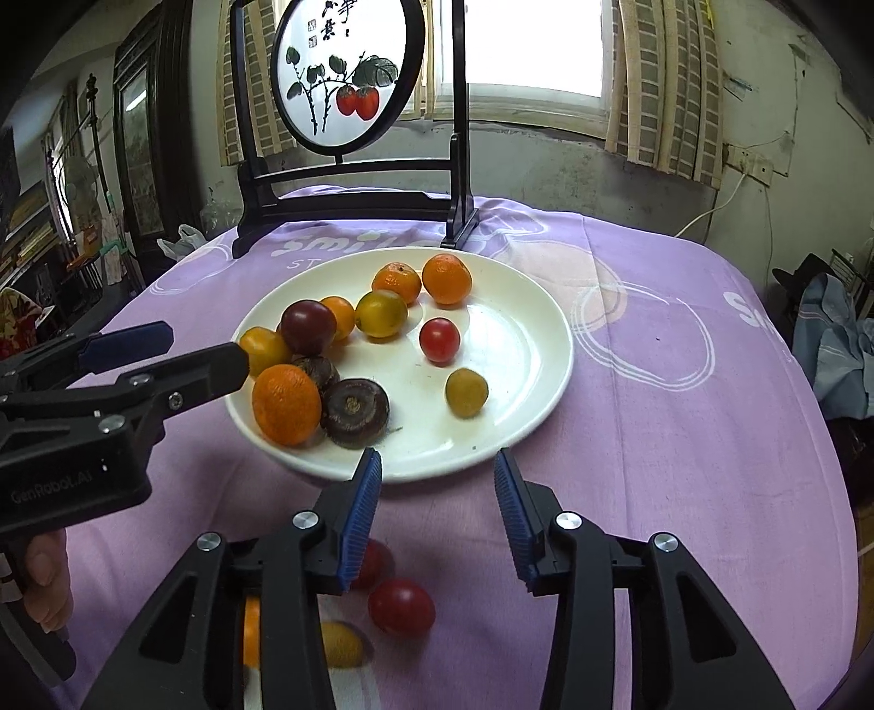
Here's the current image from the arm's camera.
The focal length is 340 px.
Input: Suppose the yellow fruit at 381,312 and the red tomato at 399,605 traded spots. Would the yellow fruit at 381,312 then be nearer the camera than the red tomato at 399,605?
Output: Yes.
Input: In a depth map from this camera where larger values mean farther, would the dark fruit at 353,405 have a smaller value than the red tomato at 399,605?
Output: No.
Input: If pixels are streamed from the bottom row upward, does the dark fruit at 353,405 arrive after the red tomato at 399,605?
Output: Yes.
